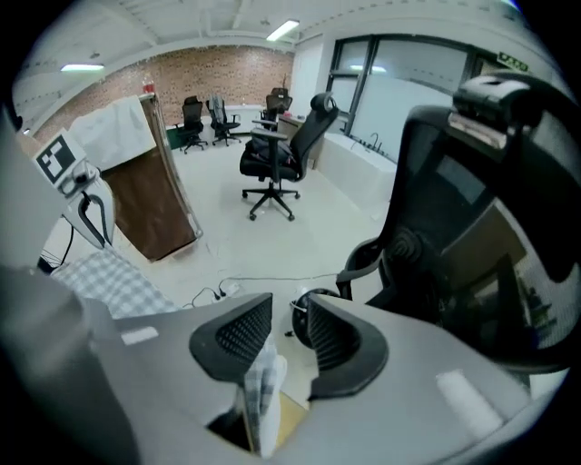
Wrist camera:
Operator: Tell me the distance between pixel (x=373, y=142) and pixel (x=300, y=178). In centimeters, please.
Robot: 180.4 centimeters
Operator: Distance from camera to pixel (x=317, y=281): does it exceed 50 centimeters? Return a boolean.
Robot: True
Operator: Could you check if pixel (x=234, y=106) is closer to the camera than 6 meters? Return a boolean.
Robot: True
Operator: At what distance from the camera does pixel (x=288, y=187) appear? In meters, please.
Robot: 1.757 meters
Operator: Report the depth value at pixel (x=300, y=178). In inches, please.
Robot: 45.3 inches
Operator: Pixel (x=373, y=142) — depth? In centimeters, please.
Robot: 188.1 centimeters
